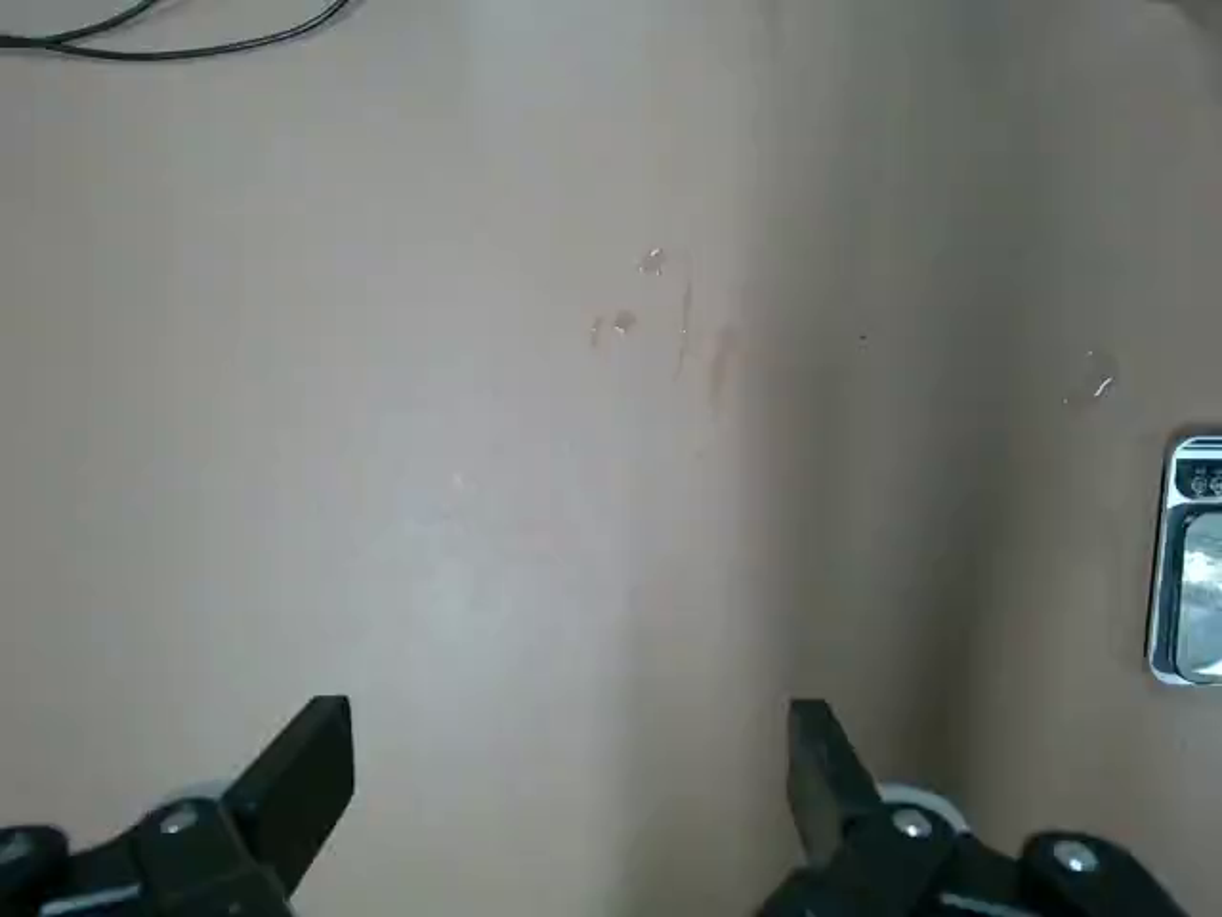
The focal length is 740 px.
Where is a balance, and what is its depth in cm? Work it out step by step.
Pixel: (1194, 566)
Endpoints: (1182, 436), (1182, 684)
Span in the image = 684 - 436 = 248 px
True span ≈ 20.3 cm
Distance = focal length · true span / span in the image = 740 · 20.3 / 248 = 60.6 cm
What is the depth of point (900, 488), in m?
0.606
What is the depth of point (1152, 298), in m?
0.581
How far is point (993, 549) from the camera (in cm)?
61.0
